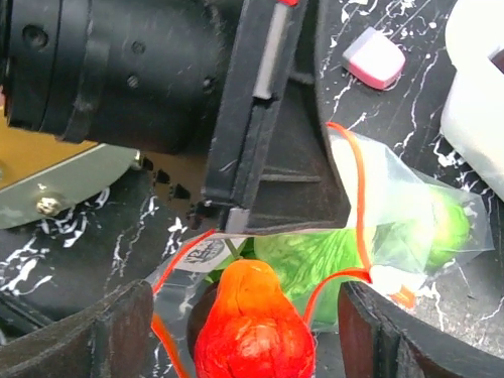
i need the depth for the small pink block at (373,57)
[metres] 0.422 metres
Please work out how wide the small pink block at (373,57) is. [metres] 0.055 metres
